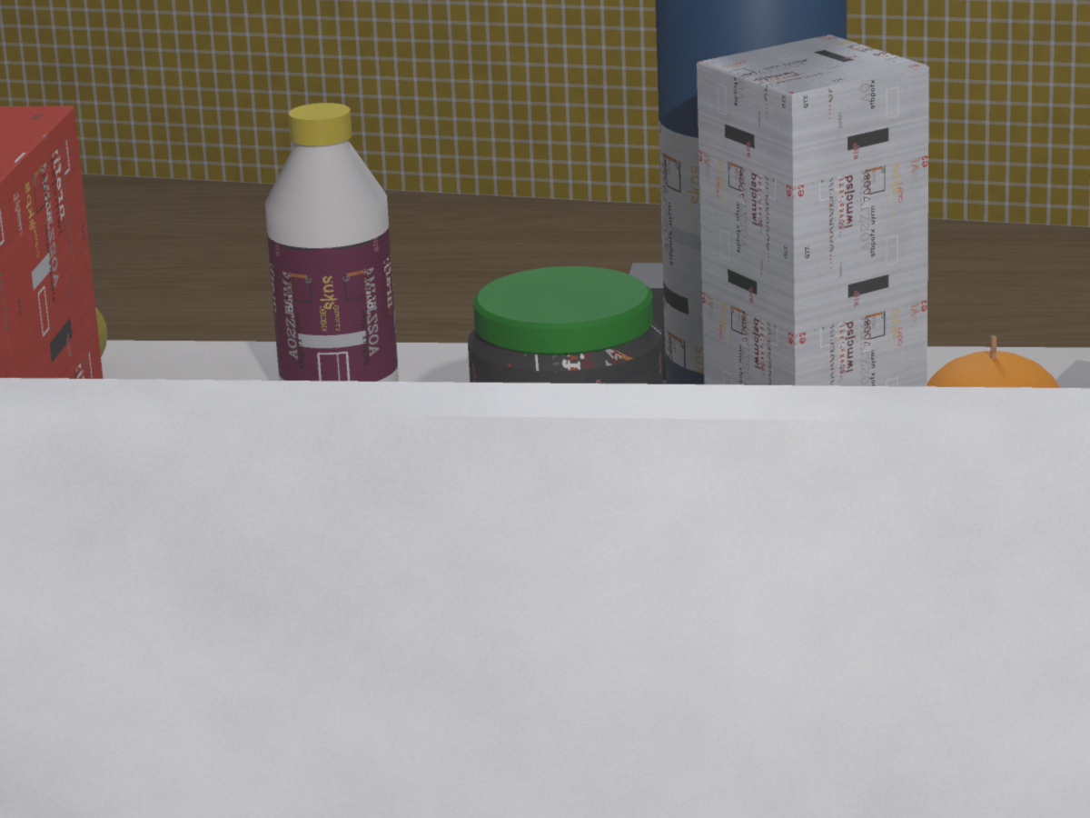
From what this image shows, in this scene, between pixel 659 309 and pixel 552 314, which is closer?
pixel 552 314

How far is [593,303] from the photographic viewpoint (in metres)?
1.270

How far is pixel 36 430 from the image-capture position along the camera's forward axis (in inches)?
25.01

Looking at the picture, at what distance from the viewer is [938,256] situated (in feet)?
13.873

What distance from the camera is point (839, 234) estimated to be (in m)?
1.218

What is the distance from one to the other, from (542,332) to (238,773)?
0.602 m

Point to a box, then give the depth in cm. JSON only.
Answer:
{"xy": [814, 215], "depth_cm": 120.7}

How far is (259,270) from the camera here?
4.303 metres

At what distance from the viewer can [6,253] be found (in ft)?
3.667

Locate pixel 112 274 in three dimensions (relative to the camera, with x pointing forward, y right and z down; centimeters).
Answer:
(431.7, -64.7, -20.2)

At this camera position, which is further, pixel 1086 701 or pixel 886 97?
pixel 886 97

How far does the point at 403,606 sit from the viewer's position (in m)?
0.639

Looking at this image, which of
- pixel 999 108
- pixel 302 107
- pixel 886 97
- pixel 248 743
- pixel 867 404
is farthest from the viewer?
pixel 999 108

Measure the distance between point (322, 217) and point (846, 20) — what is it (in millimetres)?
271

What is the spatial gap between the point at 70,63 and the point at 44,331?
365.7 cm

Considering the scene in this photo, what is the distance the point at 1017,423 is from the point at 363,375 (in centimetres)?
84.9

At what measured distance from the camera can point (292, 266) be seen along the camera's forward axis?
1411 mm

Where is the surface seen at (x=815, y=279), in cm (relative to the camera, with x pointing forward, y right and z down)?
(121.8, 11.4, -5.5)
